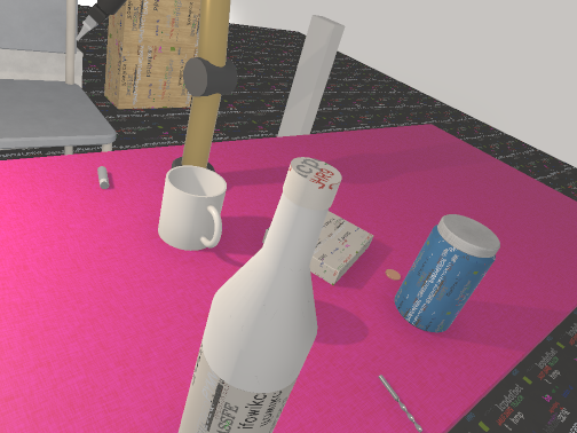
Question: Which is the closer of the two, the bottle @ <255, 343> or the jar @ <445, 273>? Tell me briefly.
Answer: Closer: the bottle

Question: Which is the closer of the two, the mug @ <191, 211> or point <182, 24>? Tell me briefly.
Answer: Closer: the mug @ <191, 211>

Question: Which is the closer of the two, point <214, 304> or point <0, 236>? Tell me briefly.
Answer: Closer: point <214, 304>

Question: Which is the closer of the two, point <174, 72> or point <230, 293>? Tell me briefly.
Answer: Closer: point <230, 293>

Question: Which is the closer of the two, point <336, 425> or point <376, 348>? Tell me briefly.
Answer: Closer: point <336, 425>

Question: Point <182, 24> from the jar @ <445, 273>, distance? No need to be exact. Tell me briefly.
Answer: roughly 2.38 metres

